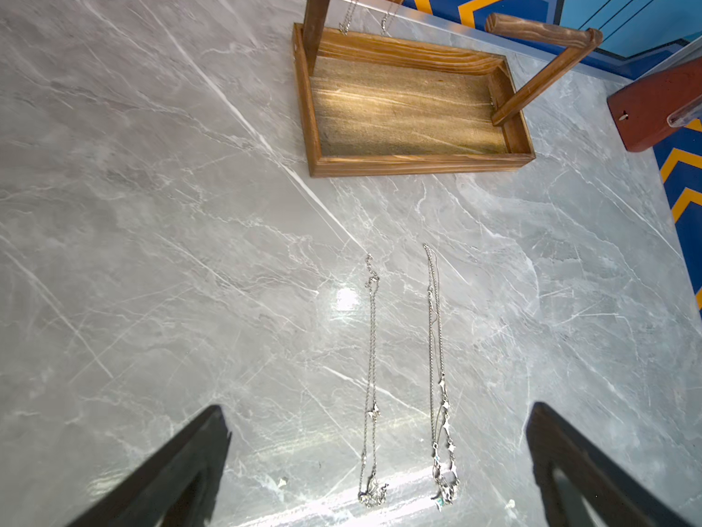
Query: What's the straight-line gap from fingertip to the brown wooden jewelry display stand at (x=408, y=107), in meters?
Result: Something like 0.38 m.
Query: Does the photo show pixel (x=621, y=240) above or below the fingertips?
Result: Pixel (x=621, y=240) appears above the fingertips in the photo.
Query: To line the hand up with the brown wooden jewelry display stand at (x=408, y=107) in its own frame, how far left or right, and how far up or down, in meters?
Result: It's 0.04 m to the right and 0.05 m up in the gripper's frame.
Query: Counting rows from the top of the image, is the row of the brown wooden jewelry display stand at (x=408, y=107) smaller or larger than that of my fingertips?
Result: The row number is smaller for the brown wooden jewelry display stand at (x=408, y=107).
